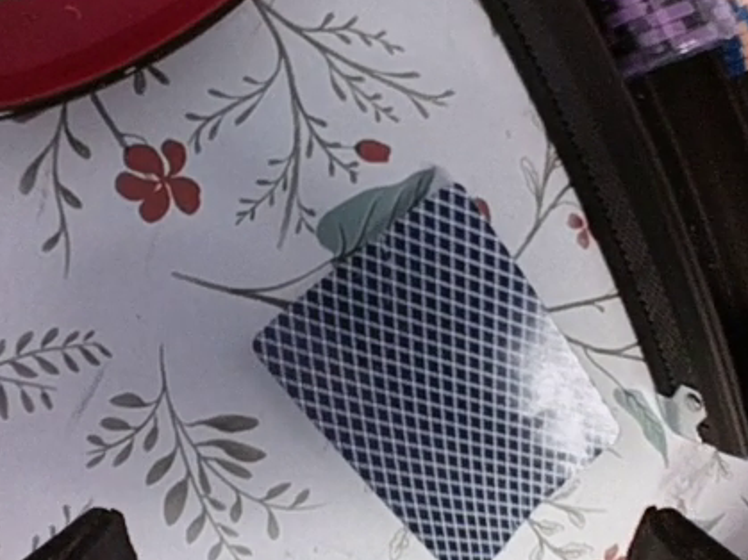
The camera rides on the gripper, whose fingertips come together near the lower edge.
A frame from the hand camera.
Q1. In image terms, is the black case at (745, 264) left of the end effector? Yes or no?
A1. no

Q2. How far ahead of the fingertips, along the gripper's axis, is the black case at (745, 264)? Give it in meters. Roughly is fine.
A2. 0.08 meters

